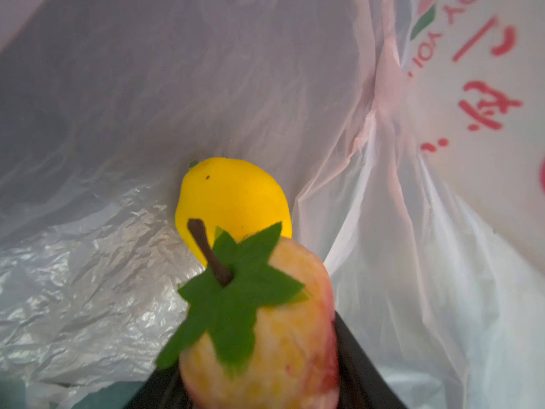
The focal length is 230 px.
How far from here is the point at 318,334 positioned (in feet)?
0.227

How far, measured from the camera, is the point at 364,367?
6.8 centimetres

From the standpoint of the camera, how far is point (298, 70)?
17.8cm

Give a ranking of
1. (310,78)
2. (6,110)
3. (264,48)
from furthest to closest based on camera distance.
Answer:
(310,78), (264,48), (6,110)

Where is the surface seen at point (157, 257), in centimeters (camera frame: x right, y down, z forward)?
(-7.6, 3.3, 14.7)

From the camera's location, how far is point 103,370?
145 mm

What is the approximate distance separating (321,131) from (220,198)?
0.121 metres

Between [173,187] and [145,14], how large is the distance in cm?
8.8

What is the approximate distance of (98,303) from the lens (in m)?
0.132

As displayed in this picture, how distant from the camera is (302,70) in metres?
0.180

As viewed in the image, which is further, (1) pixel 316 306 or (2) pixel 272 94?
(2) pixel 272 94

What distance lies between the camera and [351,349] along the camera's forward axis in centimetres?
7.4

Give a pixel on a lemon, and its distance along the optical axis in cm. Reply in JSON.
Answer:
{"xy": [230, 199], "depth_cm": 12.4}

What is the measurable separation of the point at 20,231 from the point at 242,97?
0.139 metres

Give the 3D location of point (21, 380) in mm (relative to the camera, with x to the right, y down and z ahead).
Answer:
(-136, 89, 119)

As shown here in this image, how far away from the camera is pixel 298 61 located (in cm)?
17.6

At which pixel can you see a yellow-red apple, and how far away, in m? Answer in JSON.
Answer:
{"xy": [266, 340], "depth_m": 0.062}

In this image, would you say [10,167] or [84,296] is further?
[84,296]

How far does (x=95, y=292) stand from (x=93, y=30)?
13.0 centimetres
